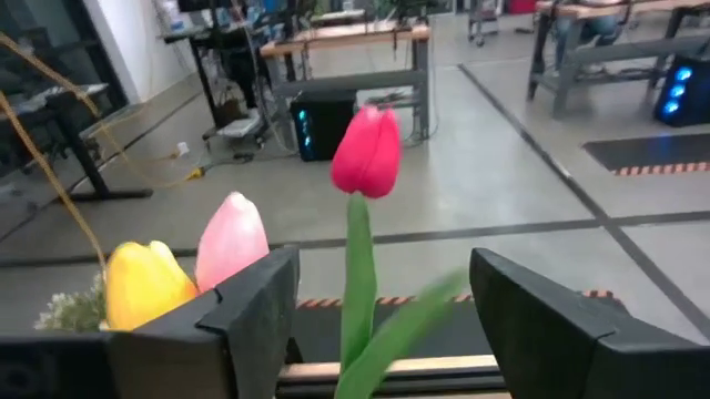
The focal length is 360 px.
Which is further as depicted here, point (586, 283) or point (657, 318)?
point (586, 283)

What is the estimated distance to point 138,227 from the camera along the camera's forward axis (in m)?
2.347

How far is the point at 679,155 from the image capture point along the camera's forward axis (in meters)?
2.331

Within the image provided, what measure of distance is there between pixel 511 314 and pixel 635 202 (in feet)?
8.026

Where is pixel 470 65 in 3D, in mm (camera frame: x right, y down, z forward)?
(1467, -1764, 4616)

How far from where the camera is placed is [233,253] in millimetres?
150

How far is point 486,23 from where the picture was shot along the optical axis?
558.3 centimetres

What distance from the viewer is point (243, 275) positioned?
3.23 inches

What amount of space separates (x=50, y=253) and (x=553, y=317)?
9.542ft

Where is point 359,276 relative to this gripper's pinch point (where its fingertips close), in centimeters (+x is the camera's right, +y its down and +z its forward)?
(-0.9, 1.3, 4.4)

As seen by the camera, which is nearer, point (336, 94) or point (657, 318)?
point (657, 318)

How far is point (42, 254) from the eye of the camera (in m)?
2.207

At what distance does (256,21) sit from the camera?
2.954 metres

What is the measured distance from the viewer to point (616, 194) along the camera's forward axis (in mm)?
2075

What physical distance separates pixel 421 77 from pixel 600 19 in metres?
1.414

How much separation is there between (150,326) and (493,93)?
406.4 cm

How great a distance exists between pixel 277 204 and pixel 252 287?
7.854 feet

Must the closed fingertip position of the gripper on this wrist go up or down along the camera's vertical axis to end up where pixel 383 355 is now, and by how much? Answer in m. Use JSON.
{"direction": "down", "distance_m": 0.050}

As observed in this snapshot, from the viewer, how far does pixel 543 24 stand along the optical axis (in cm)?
306.3

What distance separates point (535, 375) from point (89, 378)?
0.078m

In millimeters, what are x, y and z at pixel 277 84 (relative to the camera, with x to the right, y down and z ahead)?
(-640, -951, 2895)

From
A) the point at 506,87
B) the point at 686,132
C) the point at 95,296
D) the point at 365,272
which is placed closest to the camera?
the point at 365,272

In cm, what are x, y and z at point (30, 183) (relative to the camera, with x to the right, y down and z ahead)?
(-283.3, -16.6, 308.2)

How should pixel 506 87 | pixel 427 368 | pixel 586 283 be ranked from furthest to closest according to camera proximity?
1. pixel 506 87
2. pixel 586 283
3. pixel 427 368

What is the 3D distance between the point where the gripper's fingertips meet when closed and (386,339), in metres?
0.070

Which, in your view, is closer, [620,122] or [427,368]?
[427,368]

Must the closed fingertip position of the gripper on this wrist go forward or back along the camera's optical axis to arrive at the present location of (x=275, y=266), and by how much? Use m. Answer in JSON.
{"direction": "back", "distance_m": 0.022}
